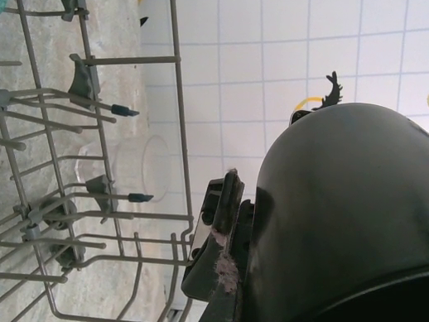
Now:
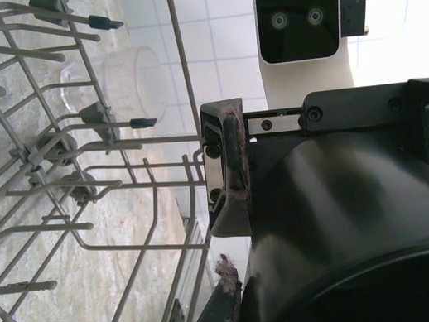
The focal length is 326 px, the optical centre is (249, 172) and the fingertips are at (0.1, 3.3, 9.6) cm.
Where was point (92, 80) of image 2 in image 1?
[103, 156]
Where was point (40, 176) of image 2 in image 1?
[33, 233]
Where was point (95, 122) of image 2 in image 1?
[98, 193]
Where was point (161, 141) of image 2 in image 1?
[154, 217]
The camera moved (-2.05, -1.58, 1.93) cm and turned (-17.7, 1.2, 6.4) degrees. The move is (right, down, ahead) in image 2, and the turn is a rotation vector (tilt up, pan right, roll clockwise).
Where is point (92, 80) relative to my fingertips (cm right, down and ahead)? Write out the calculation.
Same point in image 1: (103, 156)
Lens distortion: small
Without the rotation = (103, 156) rotated by (17.7, -1.2, -6.4) degrees = (79, 68)
Shift in x = 79 - 92 = -13 px
Pixels from centre = 79 - 249 = -170 px
Depth = (focal length * move right - pixels from centre * move ahead) / shift = (326 * (-2.05) - (-170) * 1.93) / (-13) = (-668.3 - (-328.1)) / (-13) = -340.2 / (-13) = 26.2 cm
Right of the camera = (x - centre x) * depth / focal length = (92 - 249) * 26.2 / 326 = -12.6 cm
Down from the camera = (y - centre y) * depth / focal length = (80 - 172) * 26.2 / 326 = -7.4 cm
Offset = (right, down, depth) - fingertips = (-12.6, -7.4, 26.2) - (0.1, 3.3, 9.6) = (-12.7, -10.7, 16.6) cm
Would the fingertips close on that exact spot? no
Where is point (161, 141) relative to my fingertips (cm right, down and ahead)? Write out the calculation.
Same point in image 1: (154, 217)
Lens distortion: small, but the point shifts too little to triangulate reliably
Estimated depth ~ 30.3 cm
Right of the camera = (x - centre x) * depth / focal length = (161 - 249) * 30.3 / 326 = -8.2 cm
Down from the camera = (y - centre y) * depth / focal length = (141 - 172) * 30.3 / 326 = -2.9 cm
Offset = (right, down, depth) - fingertips = (-8.2, -2.9, 30.3) - (0.1, 3.3, 9.6) = (-8.3, -6.2, 20.7) cm
Would the fingertips close on that exact spot? no
